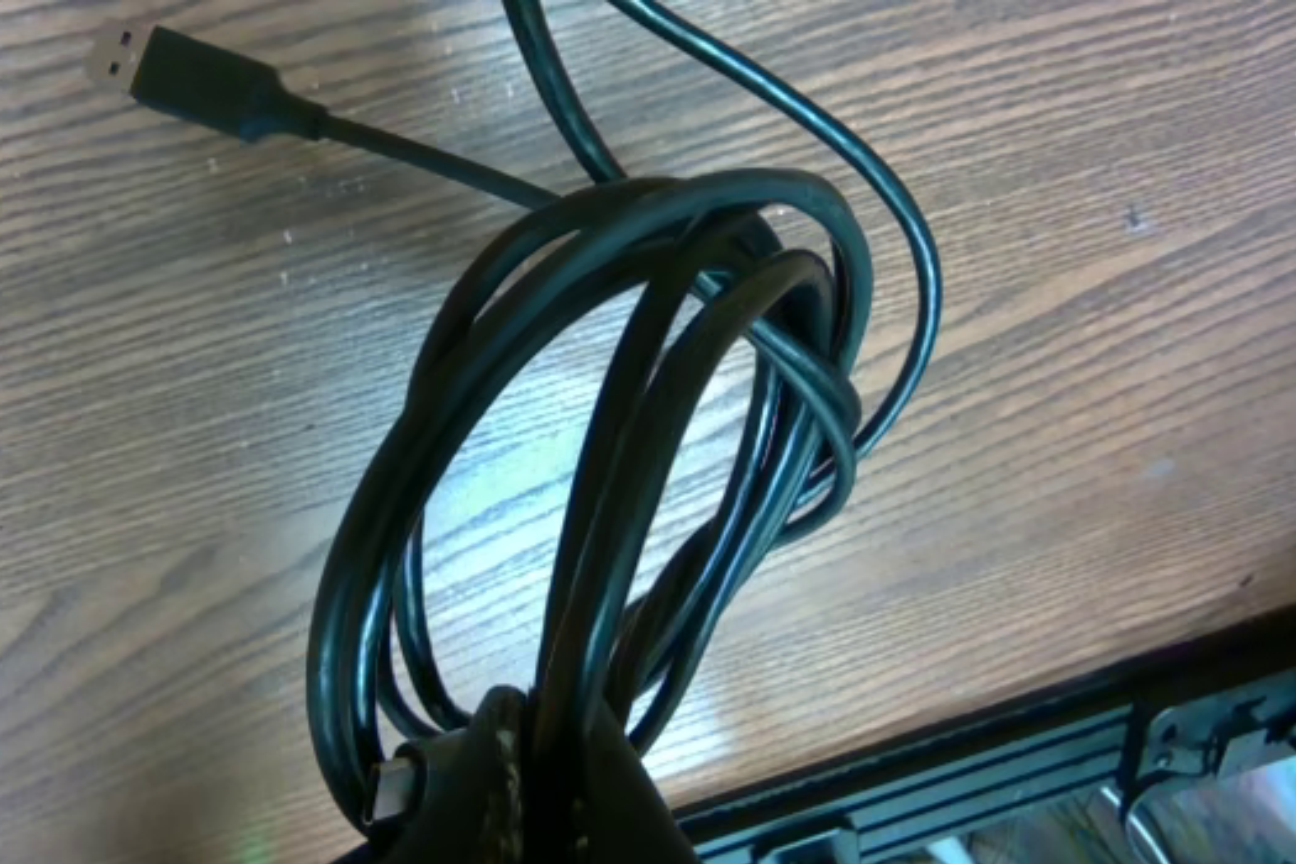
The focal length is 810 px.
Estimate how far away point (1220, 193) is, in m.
0.24
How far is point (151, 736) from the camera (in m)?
0.28
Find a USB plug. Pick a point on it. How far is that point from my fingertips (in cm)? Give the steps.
Where the fingertips would meet: pixel (549, 729), depth: about 9.5 cm
USB plug: pixel (191, 77), depth: about 17.3 cm
Ahead = object depth - fingertip depth = 17.3 - 9.5 = 7.8 cm
Right of the fingertips: about -7.9 cm
Down from the fingertips: about -11.4 cm
Straight-line distance = sqrt(ahead^2 + right^2 + down^2) = sqrt(7.8^2 + (-7.9)^2 + (-11.4)^2) = 15.9 cm
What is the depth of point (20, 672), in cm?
25.5
